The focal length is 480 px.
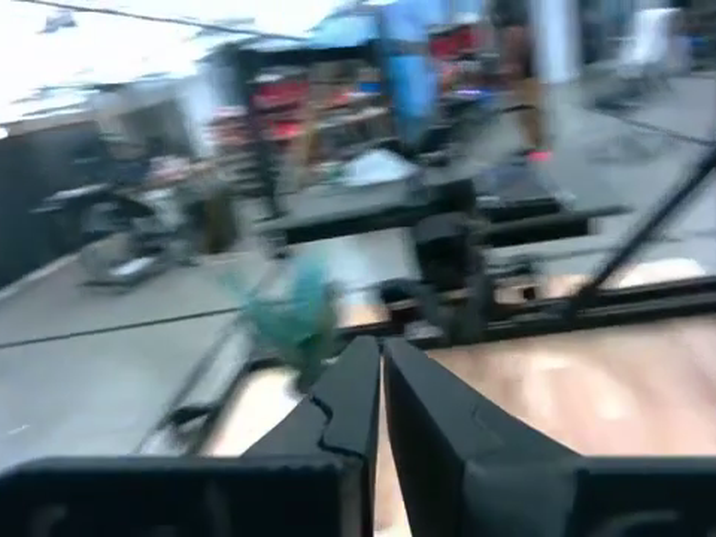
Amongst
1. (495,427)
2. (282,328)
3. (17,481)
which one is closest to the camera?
(17,481)

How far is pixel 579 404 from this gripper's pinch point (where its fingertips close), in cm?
70.4

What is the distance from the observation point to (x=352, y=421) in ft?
0.219

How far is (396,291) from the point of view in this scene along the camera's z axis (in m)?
0.593

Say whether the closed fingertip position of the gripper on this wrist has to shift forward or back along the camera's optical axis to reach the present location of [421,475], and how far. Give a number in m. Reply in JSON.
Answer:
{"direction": "back", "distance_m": 0.034}

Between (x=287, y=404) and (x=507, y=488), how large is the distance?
2.811ft

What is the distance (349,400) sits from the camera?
7.3cm

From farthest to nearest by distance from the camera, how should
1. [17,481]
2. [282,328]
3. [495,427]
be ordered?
[282,328] > [495,427] > [17,481]

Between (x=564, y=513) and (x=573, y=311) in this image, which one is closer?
(x=564, y=513)

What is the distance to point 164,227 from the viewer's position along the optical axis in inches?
189.65

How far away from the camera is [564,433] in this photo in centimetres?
66.6

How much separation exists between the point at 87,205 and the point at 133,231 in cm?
50.0

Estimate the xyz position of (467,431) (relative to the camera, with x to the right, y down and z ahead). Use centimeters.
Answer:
(1.4, 2.2, 6.5)

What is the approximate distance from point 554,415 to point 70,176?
17.436 ft

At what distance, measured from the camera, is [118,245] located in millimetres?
4780

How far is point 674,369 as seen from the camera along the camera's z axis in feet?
2.441

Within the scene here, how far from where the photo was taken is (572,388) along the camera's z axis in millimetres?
751

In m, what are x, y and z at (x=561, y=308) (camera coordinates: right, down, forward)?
(0.379, 0.074, 0.917)

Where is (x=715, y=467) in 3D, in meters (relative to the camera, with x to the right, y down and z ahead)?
(0.026, 0.015, 0.036)

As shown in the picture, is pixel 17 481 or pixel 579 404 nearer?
pixel 17 481

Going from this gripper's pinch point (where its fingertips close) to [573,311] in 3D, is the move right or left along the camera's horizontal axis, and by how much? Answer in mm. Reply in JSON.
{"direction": "right", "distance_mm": 395}

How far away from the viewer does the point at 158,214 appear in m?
4.769

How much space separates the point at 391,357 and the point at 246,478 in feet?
0.203

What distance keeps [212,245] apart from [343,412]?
505.5cm

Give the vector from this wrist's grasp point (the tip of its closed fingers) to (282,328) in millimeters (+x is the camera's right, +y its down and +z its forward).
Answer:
(-112, 65, 570)

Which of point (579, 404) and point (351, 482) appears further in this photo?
point (579, 404)
